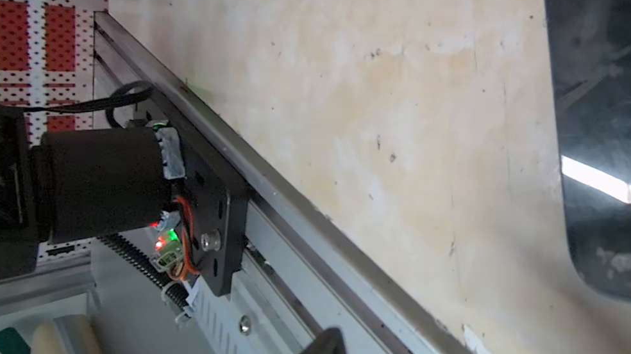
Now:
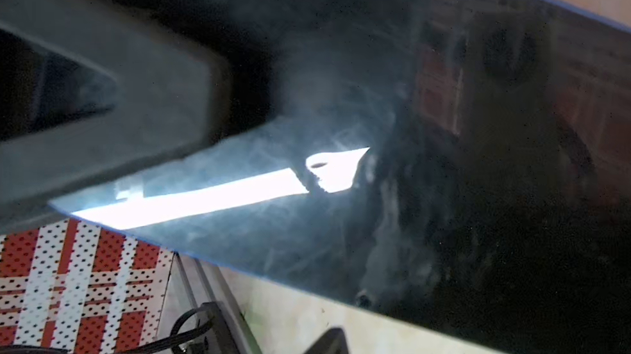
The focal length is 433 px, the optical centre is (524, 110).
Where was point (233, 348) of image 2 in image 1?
[178, 111]
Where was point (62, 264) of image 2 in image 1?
out of view
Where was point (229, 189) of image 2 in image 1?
out of view
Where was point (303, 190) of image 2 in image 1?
out of view
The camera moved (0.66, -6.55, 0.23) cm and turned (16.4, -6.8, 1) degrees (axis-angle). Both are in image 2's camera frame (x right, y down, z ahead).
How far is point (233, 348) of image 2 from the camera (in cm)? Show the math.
Match in image 1: (178, 111)
Lens distortion: small, but non-square pixels can throw off triangulation
Depth ≈ 30.2 cm
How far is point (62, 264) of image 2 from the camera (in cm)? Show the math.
Match in image 1: out of view, so can't triangulate
Depth ≈ 46.3 cm
